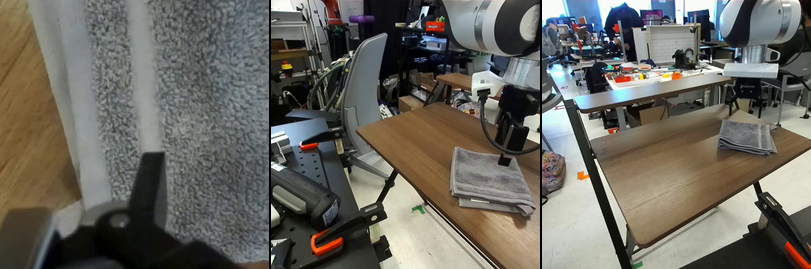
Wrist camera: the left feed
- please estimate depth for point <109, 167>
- 0.235 meters.
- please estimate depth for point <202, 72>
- 0.207 meters.
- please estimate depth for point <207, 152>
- 0.220 meters.
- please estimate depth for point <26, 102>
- 0.251 meters.
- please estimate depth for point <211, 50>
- 0.202 meters.
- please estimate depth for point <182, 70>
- 0.211 meters.
